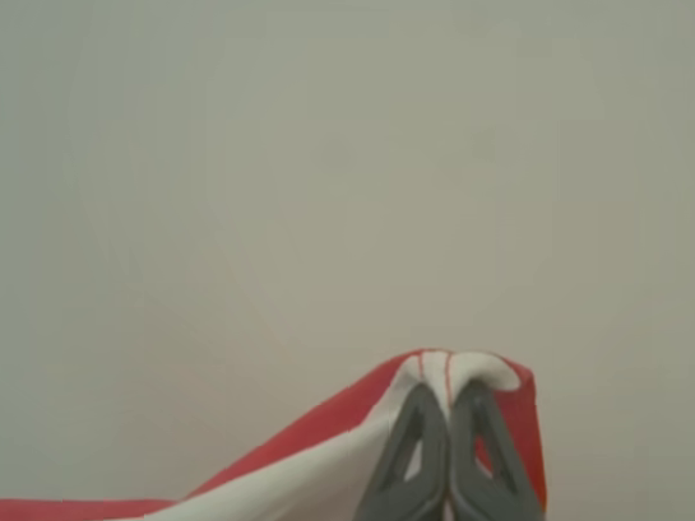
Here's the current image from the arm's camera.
Between the spot at pixel 339,333 and the plain pale wall at 472,130, what's the distance in mm?
127 millimeters
Distance of the spot at pixel 339,333 from the lens in mm?
350 millimeters
Which is nearer to the camera, would you say: the spot at pixel 381,12 or the spot at pixel 128,460?
the spot at pixel 381,12
Which is the closer of the two, the spot at pixel 439,338 or the spot at pixel 686,83?
the spot at pixel 686,83
what is distance between the spot at pixel 381,12 and the spot at pixel 31,83
Use mm.
196 millimeters
Estimate the distance between the camera and the plain pale wall at 472,130. Use mm.
304 millimeters
Tell me the distance from the viewpoint to the spot at pixel 199,440. Use mm.
399 millimeters
